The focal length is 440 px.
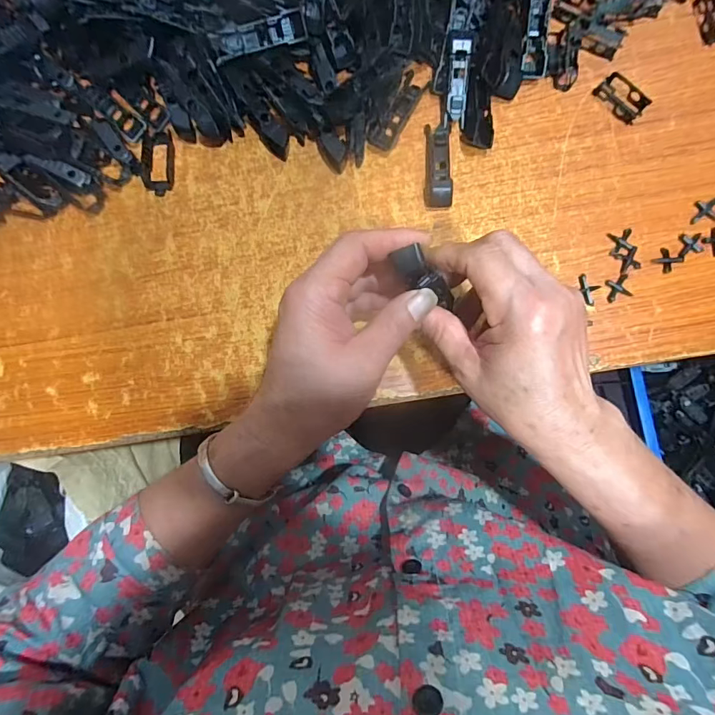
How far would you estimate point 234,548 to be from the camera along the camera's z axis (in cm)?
38.1

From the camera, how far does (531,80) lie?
35.5cm

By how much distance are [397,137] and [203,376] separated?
0.800 ft

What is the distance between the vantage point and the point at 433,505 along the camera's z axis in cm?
31.6

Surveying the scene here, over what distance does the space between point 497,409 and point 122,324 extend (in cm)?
28.6

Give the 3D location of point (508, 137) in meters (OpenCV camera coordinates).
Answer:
(0.121, -0.175, 0.351)

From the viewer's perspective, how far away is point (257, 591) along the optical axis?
1.024ft

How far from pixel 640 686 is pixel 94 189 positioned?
0.464 meters

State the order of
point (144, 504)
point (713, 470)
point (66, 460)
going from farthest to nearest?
point (713, 470)
point (66, 460)
point (144, 504)

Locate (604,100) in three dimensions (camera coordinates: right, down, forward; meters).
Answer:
(0.196, -0.204, 0.349)

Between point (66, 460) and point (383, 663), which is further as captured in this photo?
point (66, 460)

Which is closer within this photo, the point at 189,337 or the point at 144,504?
the point at 144,504

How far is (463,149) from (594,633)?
1.085 feet

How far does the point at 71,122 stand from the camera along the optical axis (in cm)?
33.4

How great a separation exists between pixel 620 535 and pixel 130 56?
1.536 feet

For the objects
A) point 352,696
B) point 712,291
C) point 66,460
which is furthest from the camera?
point 66,460

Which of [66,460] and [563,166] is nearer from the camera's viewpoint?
[563,166]

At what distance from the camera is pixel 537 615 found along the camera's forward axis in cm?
22.4

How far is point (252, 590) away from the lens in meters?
0.316

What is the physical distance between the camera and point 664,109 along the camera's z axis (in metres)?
0.347

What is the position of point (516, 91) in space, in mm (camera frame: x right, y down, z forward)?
(126, -211, 349)

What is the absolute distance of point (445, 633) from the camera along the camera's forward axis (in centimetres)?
21.3

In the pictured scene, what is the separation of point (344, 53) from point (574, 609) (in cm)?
40.1
